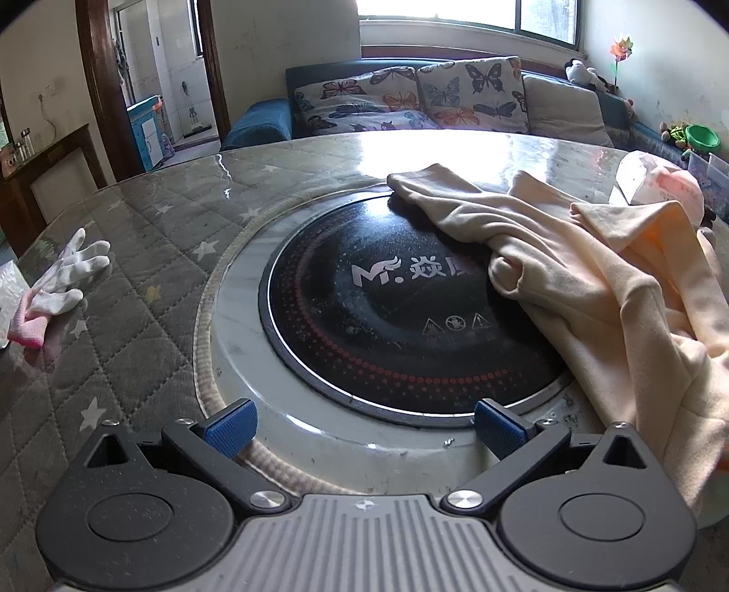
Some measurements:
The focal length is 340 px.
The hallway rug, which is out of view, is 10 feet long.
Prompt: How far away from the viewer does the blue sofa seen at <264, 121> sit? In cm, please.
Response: 102.0 centimetres

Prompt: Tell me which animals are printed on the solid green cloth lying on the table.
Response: The cloth lying on the table is plain beige, not green, and no animals are printed on it.

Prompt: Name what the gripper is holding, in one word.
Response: Nothing

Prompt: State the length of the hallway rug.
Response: 10 feet

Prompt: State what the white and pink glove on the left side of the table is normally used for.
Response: It is normally worn to protect the hand during work.

